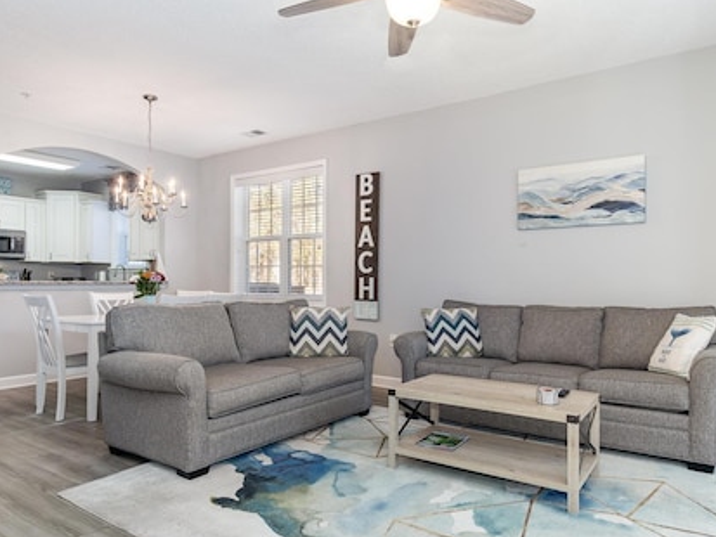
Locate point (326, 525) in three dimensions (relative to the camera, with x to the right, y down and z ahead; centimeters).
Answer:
(-13, 107, 220)

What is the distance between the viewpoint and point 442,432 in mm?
3041

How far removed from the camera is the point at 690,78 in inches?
142

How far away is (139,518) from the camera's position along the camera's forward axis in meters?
2.29

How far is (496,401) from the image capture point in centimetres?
254

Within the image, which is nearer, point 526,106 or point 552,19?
point 552,19

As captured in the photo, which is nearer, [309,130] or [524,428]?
[524,428]

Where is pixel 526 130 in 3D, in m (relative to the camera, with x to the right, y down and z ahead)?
(1.36, -1.10, 4.31)

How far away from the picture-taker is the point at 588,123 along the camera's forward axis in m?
4.00

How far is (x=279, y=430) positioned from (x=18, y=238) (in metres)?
6.24

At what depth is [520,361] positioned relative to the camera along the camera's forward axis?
3.77 meters

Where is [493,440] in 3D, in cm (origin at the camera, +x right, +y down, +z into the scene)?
(74, 95, 288)

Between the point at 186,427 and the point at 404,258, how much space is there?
275 centimetres

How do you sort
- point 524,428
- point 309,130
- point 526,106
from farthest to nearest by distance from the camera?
point 309,130
point 526,106
point 524,428

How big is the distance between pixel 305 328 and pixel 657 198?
268cm

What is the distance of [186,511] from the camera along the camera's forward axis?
235cm

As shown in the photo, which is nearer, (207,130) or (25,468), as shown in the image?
(25,468)

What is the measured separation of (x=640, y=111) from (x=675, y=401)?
2.09 metres

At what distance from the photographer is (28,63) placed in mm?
3898

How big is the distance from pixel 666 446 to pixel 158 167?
581 centimetres

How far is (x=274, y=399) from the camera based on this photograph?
3.17 metres

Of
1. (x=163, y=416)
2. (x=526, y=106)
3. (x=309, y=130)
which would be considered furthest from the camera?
(x=309, y=130)

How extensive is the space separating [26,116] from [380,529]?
198 inches
